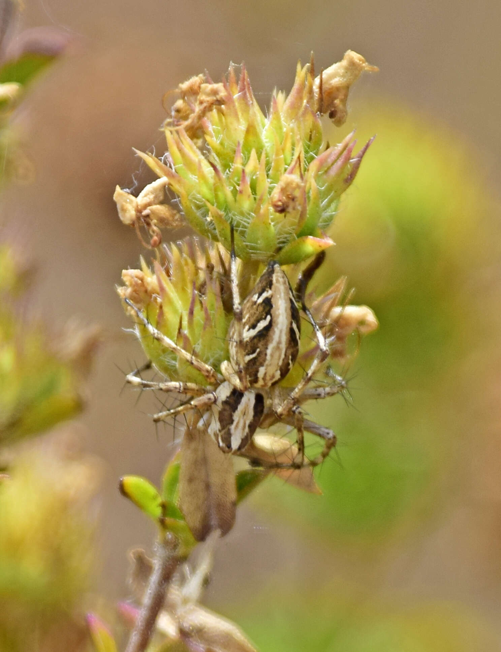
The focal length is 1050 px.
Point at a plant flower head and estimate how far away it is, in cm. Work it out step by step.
Position in the image: (255, 163)
Endpoints: (123, 220), (375, 68)
Apparent size = √((375 − 123)² + (220 − 68)²) = 294 px
Physical size ≈ 1.3 cm
Depth = focal length × physical size ÷ apparent size = 1050 × 1.3 ÷ 294 = 4.6 cm
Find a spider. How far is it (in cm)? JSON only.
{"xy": [254, 369], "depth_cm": 4.7}
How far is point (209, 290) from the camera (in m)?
0.048
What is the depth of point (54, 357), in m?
0.064
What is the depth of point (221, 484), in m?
0.047
